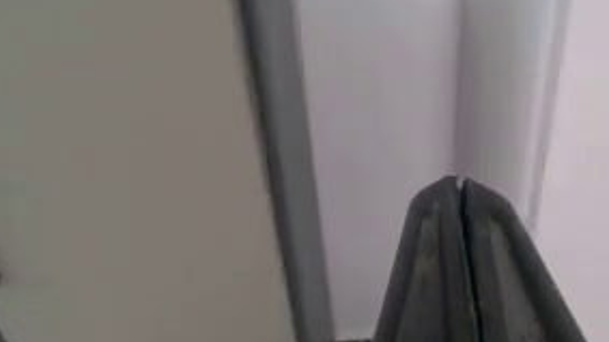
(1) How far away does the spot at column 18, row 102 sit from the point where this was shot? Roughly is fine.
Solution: About 429 millimetres
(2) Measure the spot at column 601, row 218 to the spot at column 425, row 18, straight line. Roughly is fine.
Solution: About 281 millimetres
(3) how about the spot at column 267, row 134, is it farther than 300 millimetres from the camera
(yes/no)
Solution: Yes
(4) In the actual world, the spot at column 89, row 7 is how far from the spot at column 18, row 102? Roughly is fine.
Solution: About 77 millimetres
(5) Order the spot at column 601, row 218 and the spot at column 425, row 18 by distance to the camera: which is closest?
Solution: The spot at column 601, row 218
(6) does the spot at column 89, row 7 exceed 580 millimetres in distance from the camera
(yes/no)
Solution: No
